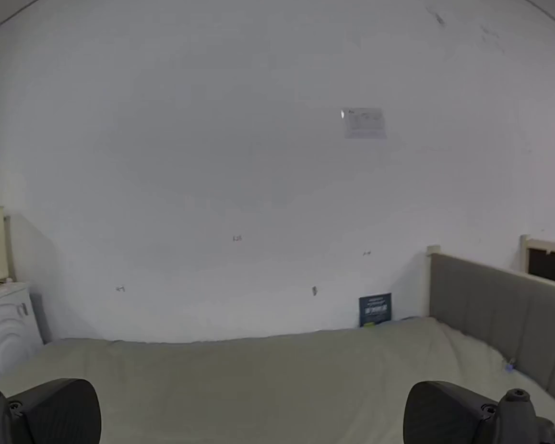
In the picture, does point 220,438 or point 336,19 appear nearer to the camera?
point 220,438

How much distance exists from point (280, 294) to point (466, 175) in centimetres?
120.9

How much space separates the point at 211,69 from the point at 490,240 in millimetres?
1787

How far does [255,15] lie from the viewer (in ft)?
4.124

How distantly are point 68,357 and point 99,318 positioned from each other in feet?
1.082

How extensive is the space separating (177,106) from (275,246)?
847 millimetres

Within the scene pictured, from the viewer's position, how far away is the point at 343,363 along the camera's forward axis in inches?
33.95

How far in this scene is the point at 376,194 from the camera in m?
1.274

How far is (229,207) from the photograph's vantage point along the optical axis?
4.077 feet

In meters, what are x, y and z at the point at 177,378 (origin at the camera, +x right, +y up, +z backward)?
(-0.352, -0.553, -0.814)

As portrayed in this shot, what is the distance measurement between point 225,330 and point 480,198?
5.165ft

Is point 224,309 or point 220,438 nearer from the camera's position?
point 220,438

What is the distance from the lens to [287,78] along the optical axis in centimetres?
126.0

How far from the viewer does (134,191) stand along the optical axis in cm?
122.2

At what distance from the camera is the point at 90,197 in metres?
1.211

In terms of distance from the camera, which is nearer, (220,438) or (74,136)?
(220,438)

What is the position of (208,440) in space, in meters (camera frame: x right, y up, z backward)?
(-0.161, -0.537, -0.509)

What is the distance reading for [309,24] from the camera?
4.165 feet

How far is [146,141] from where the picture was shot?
122.5cm

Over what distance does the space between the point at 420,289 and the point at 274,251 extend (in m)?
0.797

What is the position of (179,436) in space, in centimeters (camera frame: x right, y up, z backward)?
(-24.3, -54.6, -51.8)
